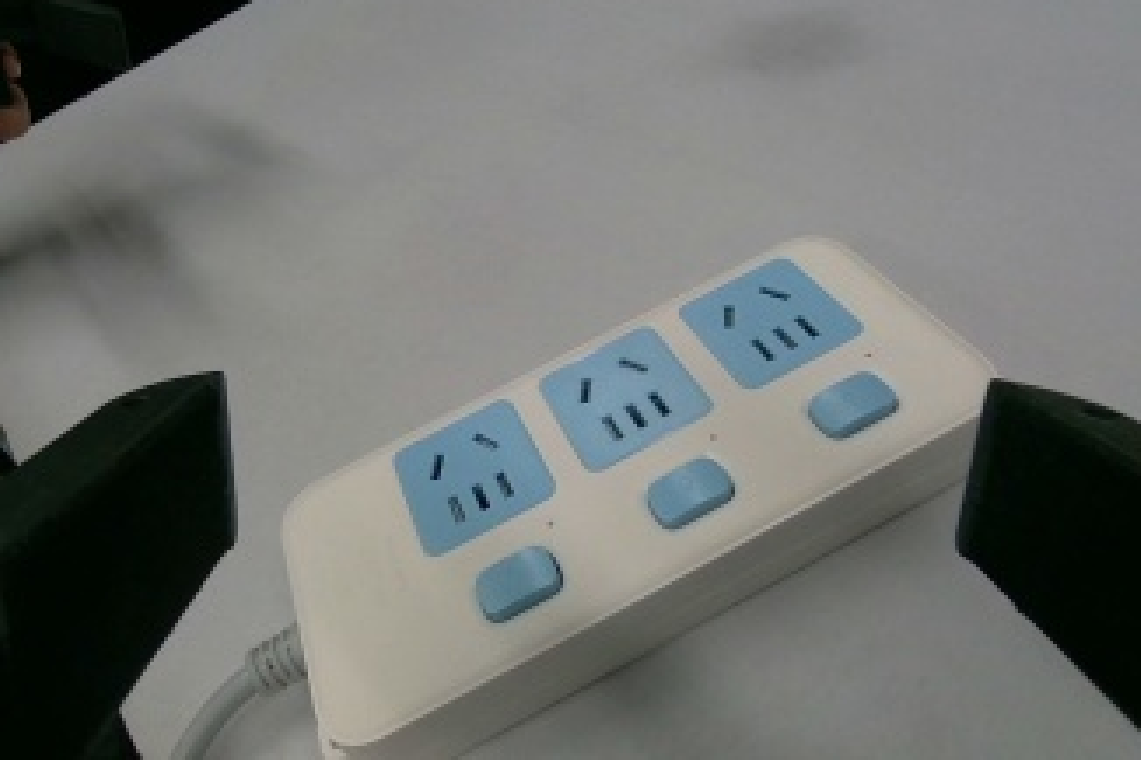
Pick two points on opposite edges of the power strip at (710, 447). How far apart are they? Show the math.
Actual size ≈ 16.3 cm
Edge pixels: (309, 660), (940, 326)
Apparent size = √((940 - 309)² + (660 - 326)²) = 714 px
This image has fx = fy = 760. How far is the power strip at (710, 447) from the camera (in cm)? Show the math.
Depth = focal length · actual size / apparent size = 760 · 16.3 / 714 = 17.4 cm
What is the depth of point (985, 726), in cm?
14.8
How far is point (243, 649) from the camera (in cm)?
20.7
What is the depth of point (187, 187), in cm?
40.4
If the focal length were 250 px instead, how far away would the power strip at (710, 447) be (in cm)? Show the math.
Depth = focal length · actual size / apparent size = 250 · 16.3 / 714 = 5.7 cm
